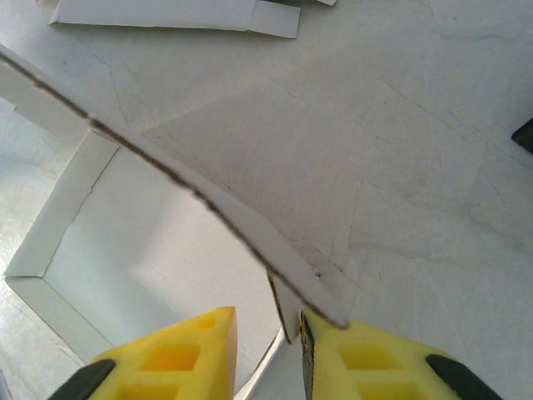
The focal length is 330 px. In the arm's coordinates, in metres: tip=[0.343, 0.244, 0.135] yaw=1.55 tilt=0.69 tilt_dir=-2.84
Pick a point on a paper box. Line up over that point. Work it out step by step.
Paper box: at (136, 246)
Where the gripper would land: (314, 290)
Error right in the picture ≈ -0.134 m
Error up in the picture ≈ 0.030 m
Picture right, in the arm's axes = (cos(yaw), sin(yaw)) = (cos(1.55), sin(1.55)) = (0.021, 1.000)
Picture up, in the arm's axes = (-sin(yaw), cos(yaw)) = (-1.000, 0.021)
Move = error right × picture right + error up × picture up = -0.134 × (0.021, 1.000) + 0.030 × (-1.000, 0.021) = (-0.033, -0.133) m
Target = tip + move = (0.343, 0.244) + (-0.033, -0.133) = (0.310, 0.111) m
Length of the move = √((-0.033)² + (-0.133)²) = 0.137 m
Lined up before moving (within 0.02 m)? 0.137 ≥ 0.02, so no
